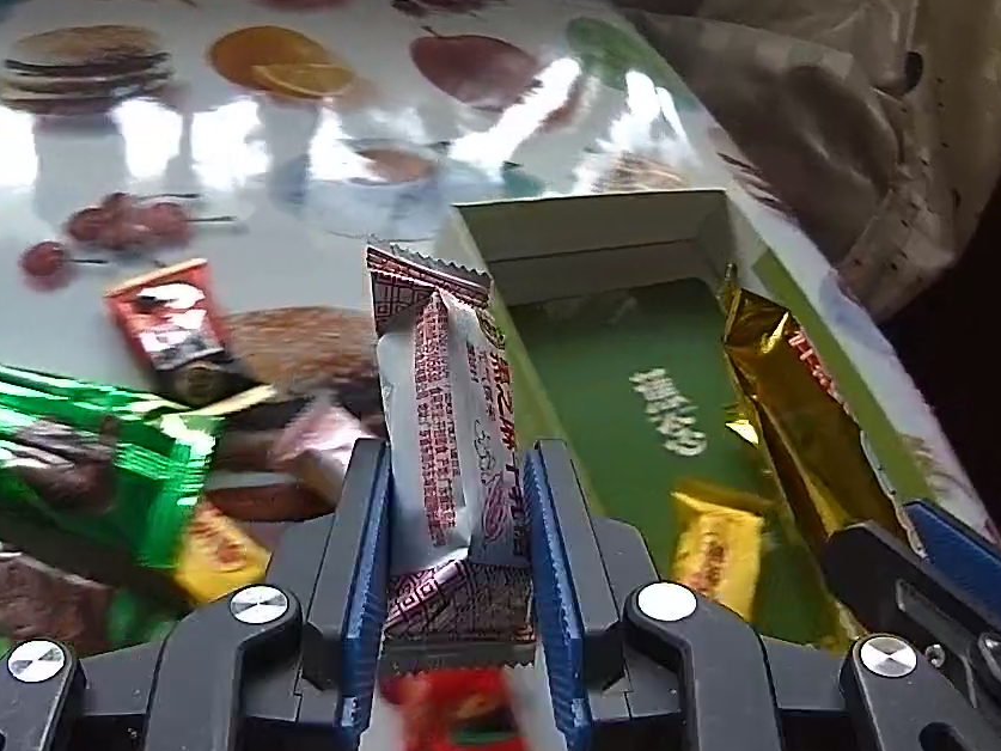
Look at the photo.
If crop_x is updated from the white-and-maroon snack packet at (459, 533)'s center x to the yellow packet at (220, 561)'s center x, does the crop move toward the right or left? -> left
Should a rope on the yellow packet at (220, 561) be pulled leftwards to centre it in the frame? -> no
